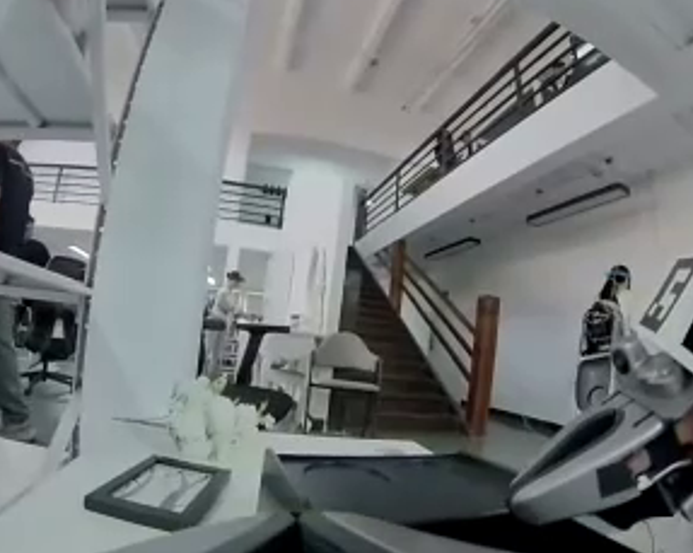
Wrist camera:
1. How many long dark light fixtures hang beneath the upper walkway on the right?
Two
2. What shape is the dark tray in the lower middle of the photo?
The tray is roughly rectangular.
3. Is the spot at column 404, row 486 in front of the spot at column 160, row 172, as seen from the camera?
yes
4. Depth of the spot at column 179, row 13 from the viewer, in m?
The scene depth at the spot at column 179, row 13 is 0.76 m.
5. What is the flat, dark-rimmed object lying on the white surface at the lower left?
It is a picture frame.
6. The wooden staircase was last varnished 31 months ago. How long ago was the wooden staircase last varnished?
It was last varnished 31 months ago.
